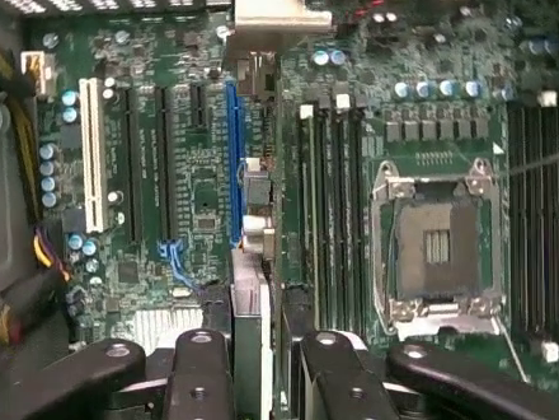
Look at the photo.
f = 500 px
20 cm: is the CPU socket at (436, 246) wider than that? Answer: no
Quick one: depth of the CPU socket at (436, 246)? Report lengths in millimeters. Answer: approx. 293 mm
